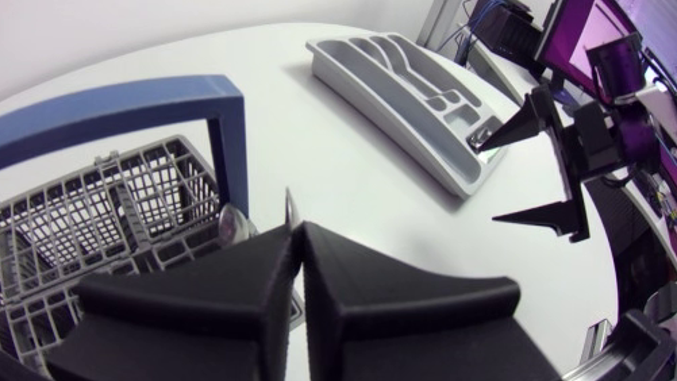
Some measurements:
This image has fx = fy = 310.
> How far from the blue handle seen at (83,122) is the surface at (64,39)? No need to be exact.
494 millimetres
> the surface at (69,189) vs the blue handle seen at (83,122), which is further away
The surface at (69,189)
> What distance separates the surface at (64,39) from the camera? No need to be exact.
298 millimetres
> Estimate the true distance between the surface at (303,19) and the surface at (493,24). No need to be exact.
840 millimetres
